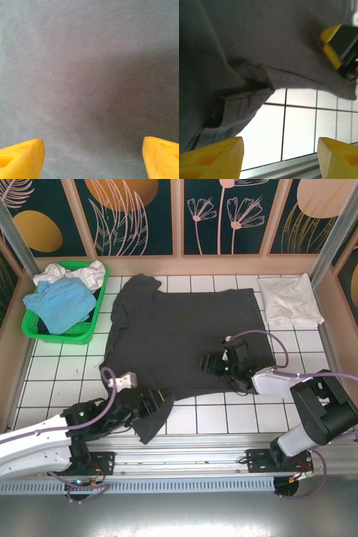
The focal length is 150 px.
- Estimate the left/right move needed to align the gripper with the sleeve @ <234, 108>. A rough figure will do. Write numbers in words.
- six centimetres left
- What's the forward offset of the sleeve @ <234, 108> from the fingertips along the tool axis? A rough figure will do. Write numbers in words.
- eight centimetres
